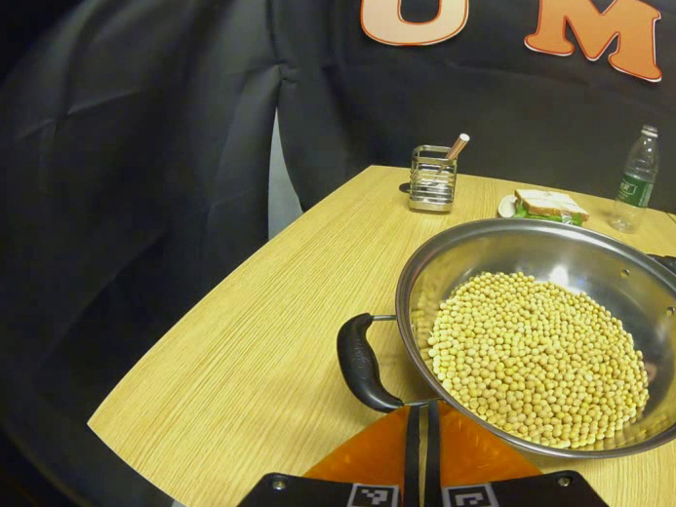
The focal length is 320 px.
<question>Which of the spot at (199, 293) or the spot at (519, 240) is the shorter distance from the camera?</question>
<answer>the spot at (519, 240)</answer>
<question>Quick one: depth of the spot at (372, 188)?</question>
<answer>24.6 inches</answer>
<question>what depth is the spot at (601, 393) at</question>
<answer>6.0 inches</answer>
